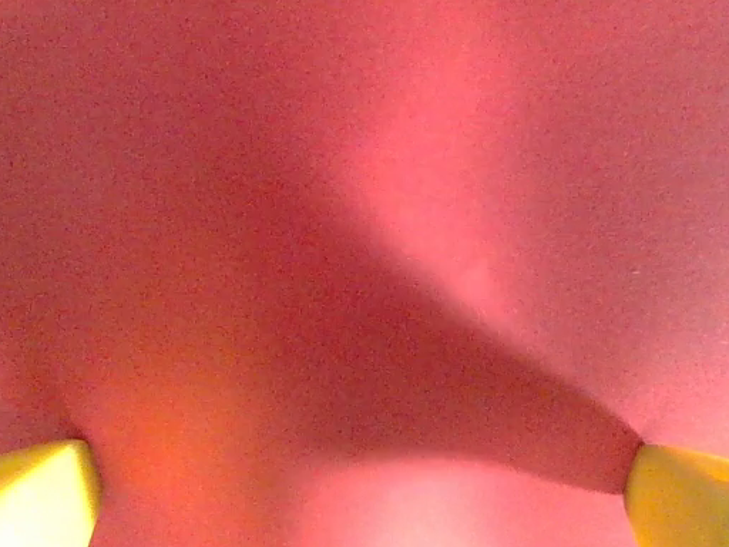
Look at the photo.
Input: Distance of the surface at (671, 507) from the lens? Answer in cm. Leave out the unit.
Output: 8.3
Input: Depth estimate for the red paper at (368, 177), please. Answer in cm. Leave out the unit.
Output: 7.1
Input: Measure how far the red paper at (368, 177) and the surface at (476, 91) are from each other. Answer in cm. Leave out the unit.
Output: 1.7
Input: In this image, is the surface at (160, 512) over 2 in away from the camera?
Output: Yes
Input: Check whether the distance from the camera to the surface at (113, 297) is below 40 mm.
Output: No
